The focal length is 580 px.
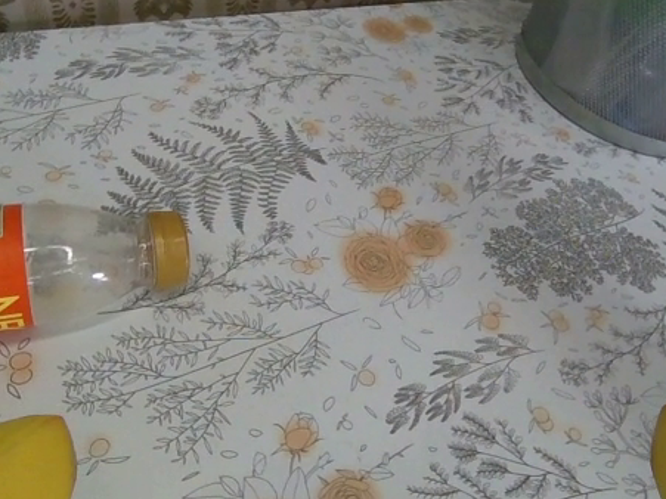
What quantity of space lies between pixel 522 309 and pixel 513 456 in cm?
9.5

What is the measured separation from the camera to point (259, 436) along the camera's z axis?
27.8 cm

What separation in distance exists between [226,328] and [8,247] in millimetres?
111

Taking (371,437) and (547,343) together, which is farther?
(547,343)

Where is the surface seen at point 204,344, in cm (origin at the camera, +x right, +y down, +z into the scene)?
(-6.6, 4.9, 30.1)

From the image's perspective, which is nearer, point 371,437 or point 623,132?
point 371,437

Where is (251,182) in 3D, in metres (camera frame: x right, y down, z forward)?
(-0.053, -0.044, 0.375)

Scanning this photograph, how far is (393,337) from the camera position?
0.326 metres

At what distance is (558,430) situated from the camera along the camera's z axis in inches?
12.29

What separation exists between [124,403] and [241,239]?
11.4cm

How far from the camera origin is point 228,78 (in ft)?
1.423

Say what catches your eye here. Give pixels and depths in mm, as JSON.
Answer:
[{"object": "orange-labelled bottle", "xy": [11, 273], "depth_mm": 247}]

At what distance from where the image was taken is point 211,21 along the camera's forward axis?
475 mm

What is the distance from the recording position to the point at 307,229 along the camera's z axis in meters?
0.361

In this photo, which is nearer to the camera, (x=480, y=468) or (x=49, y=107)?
(x=480, y=468)

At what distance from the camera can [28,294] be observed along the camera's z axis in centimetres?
25.2

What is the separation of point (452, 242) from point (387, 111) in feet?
0.430

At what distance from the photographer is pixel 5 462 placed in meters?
0.080
